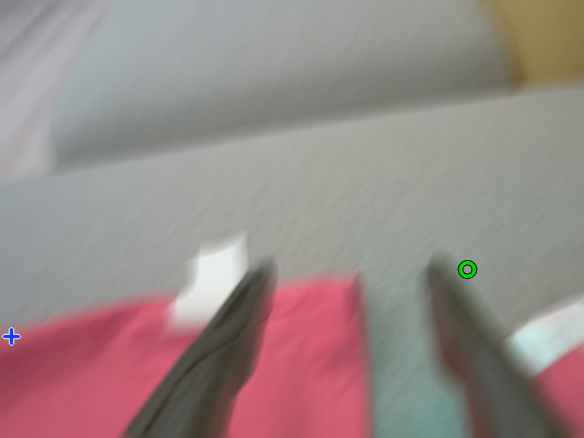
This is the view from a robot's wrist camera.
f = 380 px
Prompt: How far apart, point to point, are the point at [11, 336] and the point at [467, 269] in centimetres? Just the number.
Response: 19.9

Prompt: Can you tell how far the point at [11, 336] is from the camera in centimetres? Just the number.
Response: 16.9

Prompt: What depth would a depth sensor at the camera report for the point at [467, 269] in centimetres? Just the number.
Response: 15.9

